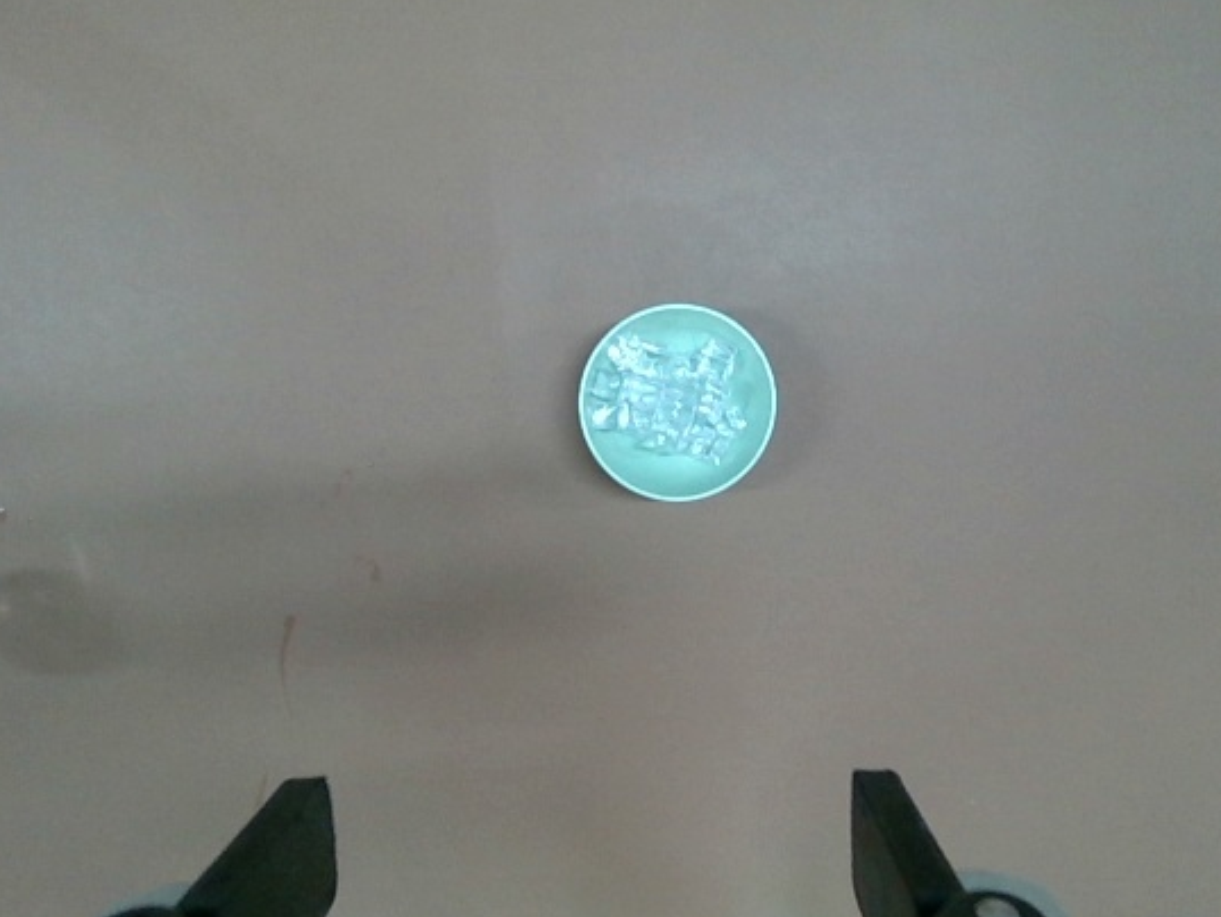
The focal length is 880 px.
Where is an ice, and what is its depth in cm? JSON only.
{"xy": [675, 391], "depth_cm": 63.1}
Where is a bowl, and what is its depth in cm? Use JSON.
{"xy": [600, 409], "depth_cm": 62.3}
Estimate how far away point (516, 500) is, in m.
0.663
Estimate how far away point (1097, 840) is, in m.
0.724
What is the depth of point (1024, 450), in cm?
66.6
